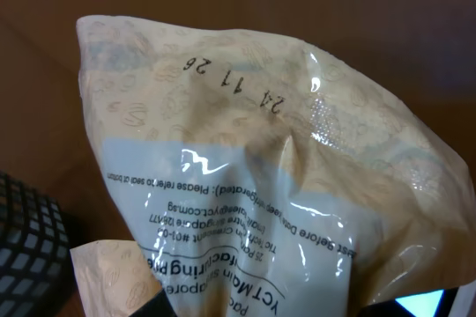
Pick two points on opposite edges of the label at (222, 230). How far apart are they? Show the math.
Actual size ≈ 5.2 cm
Edge pixels: (128, 226), (354, 237)
Apparent size = √((354 − 128)² + (237 − 226)²) = 226 px
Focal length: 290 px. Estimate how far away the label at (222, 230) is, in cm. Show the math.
Depth = focal length × actual size / apparent size = 290 × 5.2 / 226 = 6.7 cm
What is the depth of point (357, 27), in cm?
16.6
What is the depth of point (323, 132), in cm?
8.4
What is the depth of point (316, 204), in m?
0.07
